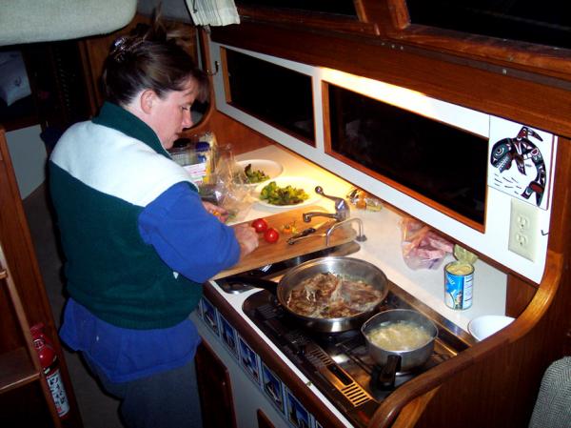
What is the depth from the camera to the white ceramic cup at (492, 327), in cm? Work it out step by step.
Edge pixels: (474, 339), (513, 318)
Actual size parallel to the image plane ~ 11.0 cm
Size in the image = sqrt((513 - 474)**2 + (339 - 318)**2) = 44 px
Focal length ~ 590 px
Depth = focal length * actual size / size in the image = 590 * 11.0 / 44 = 147.5 cm
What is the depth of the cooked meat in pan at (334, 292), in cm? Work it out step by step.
Edge pixels: (287, 298), (383, 298)
Actual size parallel to the image plane ~ 27.9 cm
Size in the image = 383 - 287 = 96 px
Depth = focal length * actual size / size in the image = 590 * 27.9 / 96 = 171.5 cm
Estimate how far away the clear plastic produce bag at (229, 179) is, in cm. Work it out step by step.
Edge pixels: (228, 145), (234, 222)
Actual size parallel to the image plane ~ 31.6 cm
Size in the image = sqrt((234 - 228)**2 + (222 - 145)**2) = 77 px
Depth = focal length * actual size / size in the image = 590 * 31.6 / 77 = 242.1 cm
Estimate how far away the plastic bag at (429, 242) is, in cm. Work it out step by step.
Edge pixels: (401, 244), (453, 245)
Actual size parallel to the image plane ~ 16.8 cm
Size in the image = sqrt((453 - 401)**2 + (245 - 244)**2) = 52 px
Depth = focal length * actual size / size in the image = 590 * 16.8 / 52 = 190.6 cm
